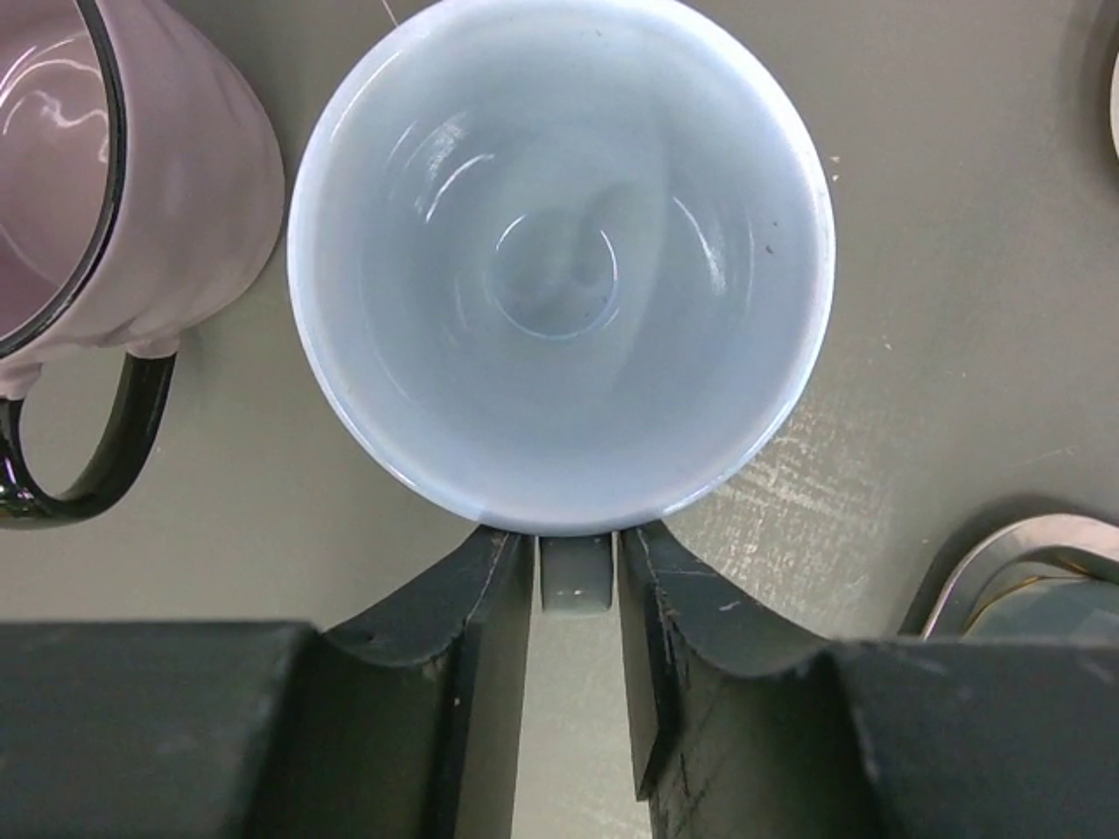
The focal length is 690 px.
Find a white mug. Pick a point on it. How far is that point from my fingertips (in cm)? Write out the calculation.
Where the fingertips would meet: at (572, 508), depth ≈ 14.9 cm
White mug: at (562, 235), depth ≈ 16.4 cm
Ahead = object depth - fingertip depth = 16.4 - 14.9 = 1.5 cm
Right of the fingertips ≈ -0.2 cm
Down from the fingertips ≈ -6.4 cm
Distance = √(ahead² + right² + down²) = √(1.5² + (-0.2)² + (-6.4)²) = 6.6 cm
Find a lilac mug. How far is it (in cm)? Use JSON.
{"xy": [142, 170], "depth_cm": 11.1}
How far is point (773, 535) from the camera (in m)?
0.220
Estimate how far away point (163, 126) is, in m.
0.116
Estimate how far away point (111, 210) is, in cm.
10.9
